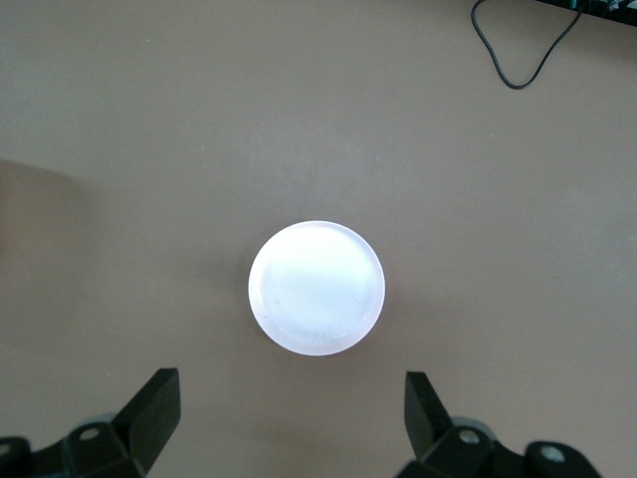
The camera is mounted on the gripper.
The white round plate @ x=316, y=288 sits 534 millimetres from the camera.
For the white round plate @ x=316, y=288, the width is 186 millimetres.
